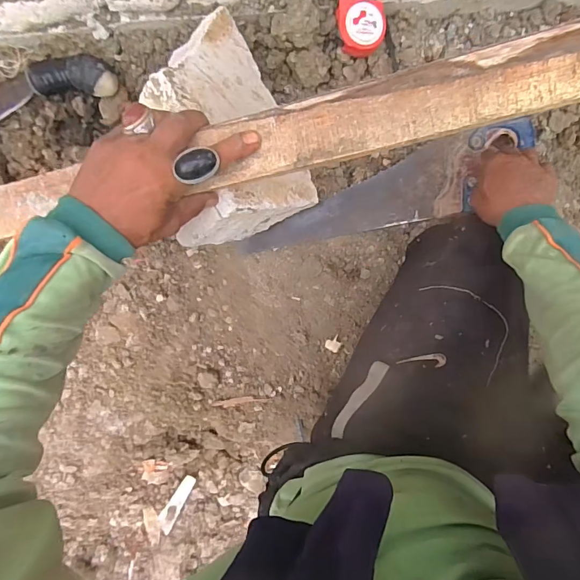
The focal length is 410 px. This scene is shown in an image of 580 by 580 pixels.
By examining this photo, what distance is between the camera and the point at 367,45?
54.1 cm

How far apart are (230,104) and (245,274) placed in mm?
262

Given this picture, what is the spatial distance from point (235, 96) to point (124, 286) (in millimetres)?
377

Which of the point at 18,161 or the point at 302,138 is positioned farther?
the point at 18,161

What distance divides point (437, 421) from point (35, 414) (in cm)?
37.9

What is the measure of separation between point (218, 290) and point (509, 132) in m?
0.503

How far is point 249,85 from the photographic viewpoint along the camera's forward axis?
541mm

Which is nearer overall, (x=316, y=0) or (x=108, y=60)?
(x=316, y=0)

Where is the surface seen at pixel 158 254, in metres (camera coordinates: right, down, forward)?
(-0.210, -0.058, 0.704)

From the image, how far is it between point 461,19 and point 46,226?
1.908ft

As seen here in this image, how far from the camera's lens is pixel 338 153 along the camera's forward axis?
0.352m

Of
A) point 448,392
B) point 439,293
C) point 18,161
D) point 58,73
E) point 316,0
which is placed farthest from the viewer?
point 18,161

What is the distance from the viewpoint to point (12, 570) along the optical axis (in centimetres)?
26.7

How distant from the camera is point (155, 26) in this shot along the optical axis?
610 mm

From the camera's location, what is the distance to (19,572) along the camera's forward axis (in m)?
0.268

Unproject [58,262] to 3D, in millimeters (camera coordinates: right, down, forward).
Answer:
(-181, -21, 350)

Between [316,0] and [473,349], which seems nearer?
[473,349]

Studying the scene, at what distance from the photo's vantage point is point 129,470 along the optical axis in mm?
849

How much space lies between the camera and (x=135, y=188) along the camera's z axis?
36.3cm

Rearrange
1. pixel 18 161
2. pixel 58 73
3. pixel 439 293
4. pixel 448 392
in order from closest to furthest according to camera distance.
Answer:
pixel 448 392 < pixel 439 293 < pixel 58 73 < pixel 18 161

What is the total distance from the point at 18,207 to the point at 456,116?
18.22 inches

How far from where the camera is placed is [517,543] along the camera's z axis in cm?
24.5

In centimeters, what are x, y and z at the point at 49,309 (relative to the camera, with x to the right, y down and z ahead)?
(-18.6, 1.5, 34.6)
